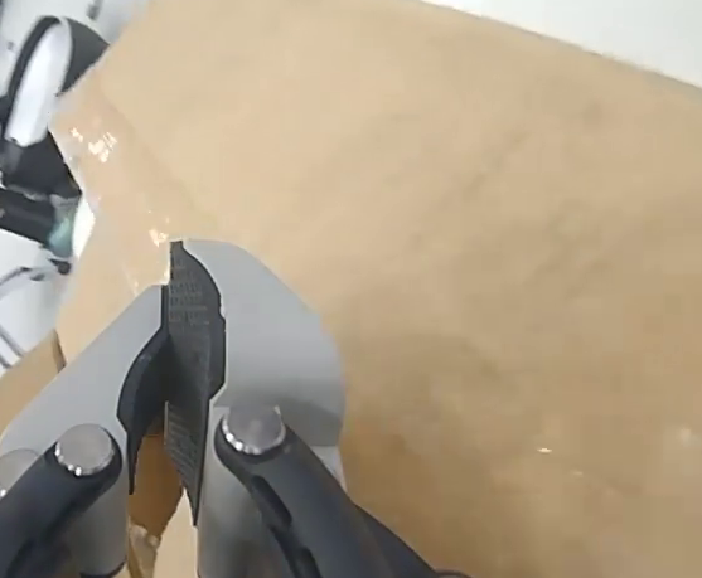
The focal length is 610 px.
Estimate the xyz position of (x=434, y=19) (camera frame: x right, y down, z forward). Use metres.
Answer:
(0.020, -0.069, 0.164)

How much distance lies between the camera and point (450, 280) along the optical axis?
14.4 cm

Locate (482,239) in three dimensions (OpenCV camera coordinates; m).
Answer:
(0.027, -0.011, 0.142)

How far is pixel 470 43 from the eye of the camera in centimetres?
15.4

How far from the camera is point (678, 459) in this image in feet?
0.363

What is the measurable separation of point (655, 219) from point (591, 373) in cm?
2.9

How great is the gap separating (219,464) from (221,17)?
209 mm

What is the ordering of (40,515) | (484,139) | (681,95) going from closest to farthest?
(40,515), (681,95), (484,139)

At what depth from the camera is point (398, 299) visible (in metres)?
0.151

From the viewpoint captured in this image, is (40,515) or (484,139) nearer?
(40,515)

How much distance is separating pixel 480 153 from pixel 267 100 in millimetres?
85

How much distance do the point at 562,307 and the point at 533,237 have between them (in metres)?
0.016

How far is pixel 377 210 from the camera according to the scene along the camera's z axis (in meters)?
0.162

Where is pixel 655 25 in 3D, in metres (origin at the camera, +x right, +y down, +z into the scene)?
(0.128, -0.113, 0.294)

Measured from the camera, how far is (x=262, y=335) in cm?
9.9

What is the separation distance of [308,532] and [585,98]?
0.335 feet

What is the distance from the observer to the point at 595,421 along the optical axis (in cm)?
12.0

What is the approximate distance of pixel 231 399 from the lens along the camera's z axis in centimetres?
9.3

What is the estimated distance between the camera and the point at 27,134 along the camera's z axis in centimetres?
187.0

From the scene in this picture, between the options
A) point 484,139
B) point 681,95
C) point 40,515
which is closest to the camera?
point 40,515

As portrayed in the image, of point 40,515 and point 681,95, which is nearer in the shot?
point 40,515

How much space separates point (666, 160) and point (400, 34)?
0.079 meters
